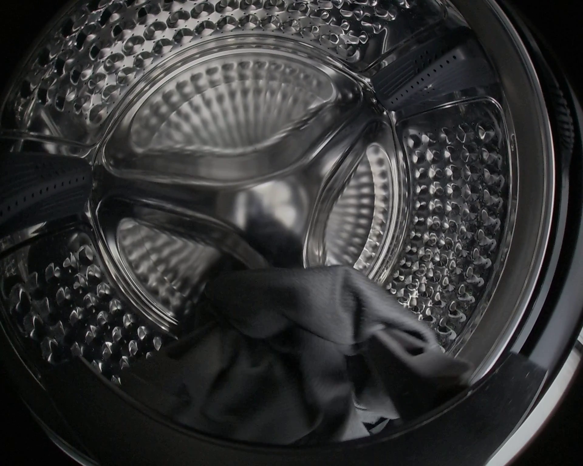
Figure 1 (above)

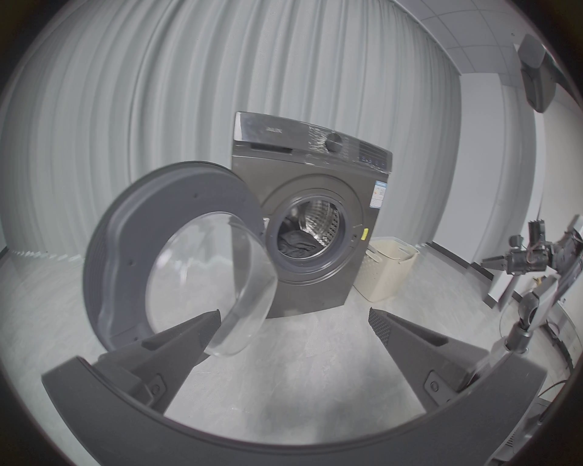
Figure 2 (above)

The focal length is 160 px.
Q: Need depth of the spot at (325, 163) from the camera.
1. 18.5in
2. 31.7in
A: 1. 18.5in
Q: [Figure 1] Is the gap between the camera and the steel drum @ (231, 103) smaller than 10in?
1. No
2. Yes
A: 2. Yes
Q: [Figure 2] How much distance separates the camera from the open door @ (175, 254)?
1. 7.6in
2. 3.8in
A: 1. 7.6in
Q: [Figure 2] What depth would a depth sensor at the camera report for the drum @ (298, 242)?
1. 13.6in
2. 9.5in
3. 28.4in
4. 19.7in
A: 3. 28.4in
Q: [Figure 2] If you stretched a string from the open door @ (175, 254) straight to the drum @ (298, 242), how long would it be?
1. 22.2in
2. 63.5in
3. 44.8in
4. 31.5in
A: 1. 22.2in
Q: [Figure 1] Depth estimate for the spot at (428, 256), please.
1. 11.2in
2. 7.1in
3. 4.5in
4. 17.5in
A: 2. 7.1in
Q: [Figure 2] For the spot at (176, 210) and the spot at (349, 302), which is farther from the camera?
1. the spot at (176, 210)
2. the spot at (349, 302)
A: 2. the spot at (349, 302)
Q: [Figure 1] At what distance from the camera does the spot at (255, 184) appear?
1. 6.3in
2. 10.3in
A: 1. 6.3in
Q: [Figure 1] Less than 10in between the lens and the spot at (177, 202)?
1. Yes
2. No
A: 1. Yes
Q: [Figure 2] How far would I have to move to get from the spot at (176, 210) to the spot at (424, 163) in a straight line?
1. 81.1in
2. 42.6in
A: 1. 81.1in
